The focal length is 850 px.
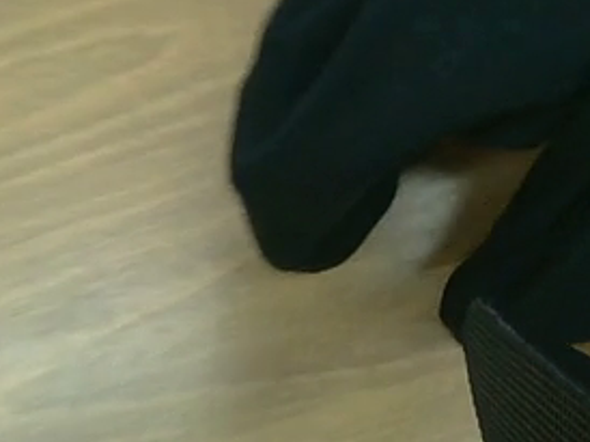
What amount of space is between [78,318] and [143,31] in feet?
0.306

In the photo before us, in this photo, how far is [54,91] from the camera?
26.9cm

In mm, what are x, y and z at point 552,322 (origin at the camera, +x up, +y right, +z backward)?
(-22, 55, -183)

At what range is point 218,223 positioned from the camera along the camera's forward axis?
0.263 metres

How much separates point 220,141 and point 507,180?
0.289 ft

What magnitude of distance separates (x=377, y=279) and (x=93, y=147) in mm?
99

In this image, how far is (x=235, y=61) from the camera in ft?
0.867

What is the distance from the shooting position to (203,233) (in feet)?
0.865

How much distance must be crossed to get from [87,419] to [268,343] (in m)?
0.063

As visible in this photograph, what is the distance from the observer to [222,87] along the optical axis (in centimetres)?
26.5

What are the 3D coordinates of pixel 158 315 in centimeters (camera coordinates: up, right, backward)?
(-3.0, -4.3, -26.4)

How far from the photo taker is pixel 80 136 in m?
0.268

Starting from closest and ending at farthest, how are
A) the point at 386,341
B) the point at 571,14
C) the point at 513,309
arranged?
the point at 571,14
the point at 513,309
the point at 386,341

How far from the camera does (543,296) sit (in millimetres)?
180

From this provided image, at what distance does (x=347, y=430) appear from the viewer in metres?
0.259

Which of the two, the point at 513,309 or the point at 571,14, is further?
the point at 513,309

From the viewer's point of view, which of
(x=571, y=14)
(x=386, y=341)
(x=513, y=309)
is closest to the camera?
(x=571, y=14)

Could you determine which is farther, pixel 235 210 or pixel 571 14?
pixel 235 210

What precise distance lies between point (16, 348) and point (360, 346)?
11.0cm

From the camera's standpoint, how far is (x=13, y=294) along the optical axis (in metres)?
0.268

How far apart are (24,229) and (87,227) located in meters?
0.021

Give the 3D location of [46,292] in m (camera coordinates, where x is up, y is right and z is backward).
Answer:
(-0.023, -0.080, -0.267)

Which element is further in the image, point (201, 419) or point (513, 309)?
point (201, 419)
